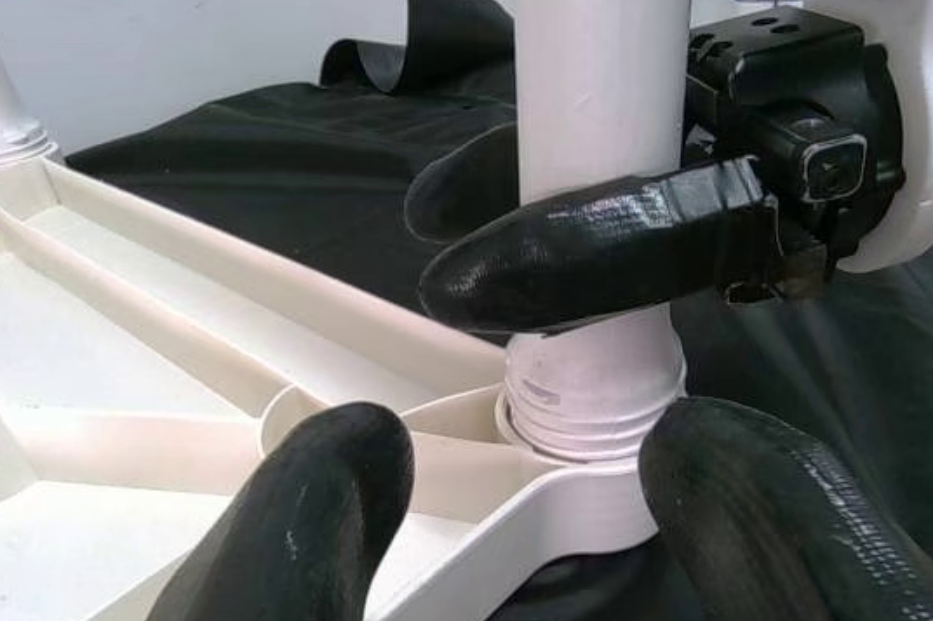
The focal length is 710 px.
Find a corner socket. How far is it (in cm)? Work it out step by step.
Position in the image: (594, 414)
Edge pixels: (497, 413), (684, 373)
Size in pixels = sqrt((684 - 497)^2 + (413 - 373)^2) = 191 px
Physical size: about 5.0 cm
Depth = focal length * physical size / size in pixels = 710 * 5.0 / 191 = 18.6 cm
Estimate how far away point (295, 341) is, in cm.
27.6
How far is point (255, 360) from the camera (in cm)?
23.7
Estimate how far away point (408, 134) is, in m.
0.458
